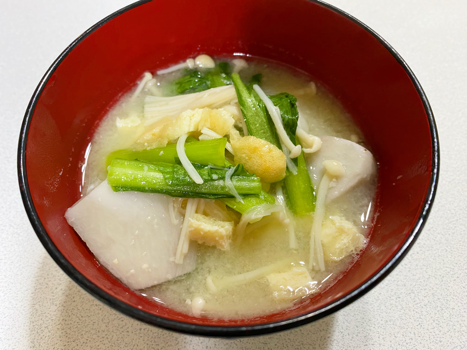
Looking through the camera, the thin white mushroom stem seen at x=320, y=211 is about 13 centimetres away.
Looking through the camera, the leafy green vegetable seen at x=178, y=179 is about 12 centimetres away.
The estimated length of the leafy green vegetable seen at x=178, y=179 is 4 centimetres.
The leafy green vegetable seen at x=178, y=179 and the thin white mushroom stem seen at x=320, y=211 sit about 5 centimetres from each other.
